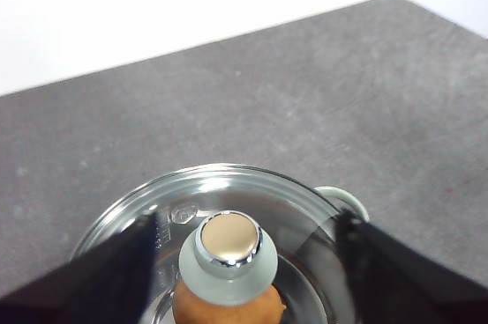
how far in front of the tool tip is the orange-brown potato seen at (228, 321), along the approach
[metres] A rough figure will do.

Approx. 0.12 metres.

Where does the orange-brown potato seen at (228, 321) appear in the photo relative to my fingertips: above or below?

Below.

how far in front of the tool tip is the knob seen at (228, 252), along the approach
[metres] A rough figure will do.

Approx. 0.11 metres.

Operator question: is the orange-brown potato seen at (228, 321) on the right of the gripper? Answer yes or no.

no

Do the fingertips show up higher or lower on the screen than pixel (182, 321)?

Higher.

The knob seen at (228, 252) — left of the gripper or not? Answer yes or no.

yes

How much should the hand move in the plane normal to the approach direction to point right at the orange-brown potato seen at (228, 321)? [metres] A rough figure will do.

0.01 metres left; 0.16 metres down.

